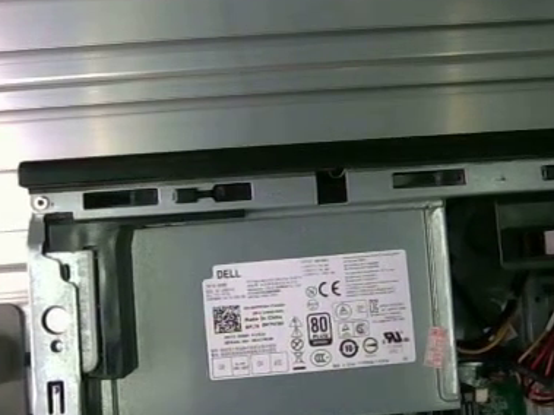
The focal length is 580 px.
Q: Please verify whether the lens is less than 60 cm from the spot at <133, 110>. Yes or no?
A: Yes
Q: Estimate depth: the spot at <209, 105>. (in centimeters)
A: 38.4
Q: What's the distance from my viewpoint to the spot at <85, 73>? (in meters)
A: 0.381
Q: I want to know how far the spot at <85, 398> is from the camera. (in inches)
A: 7.8
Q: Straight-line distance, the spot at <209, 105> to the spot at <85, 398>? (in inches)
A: 9.1
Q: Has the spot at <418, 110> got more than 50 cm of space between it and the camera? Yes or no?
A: No
